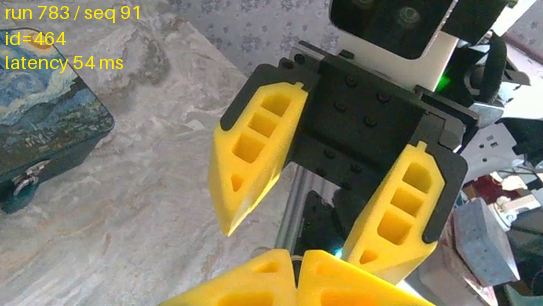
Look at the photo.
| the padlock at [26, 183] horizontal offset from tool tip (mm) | 232 to the left |
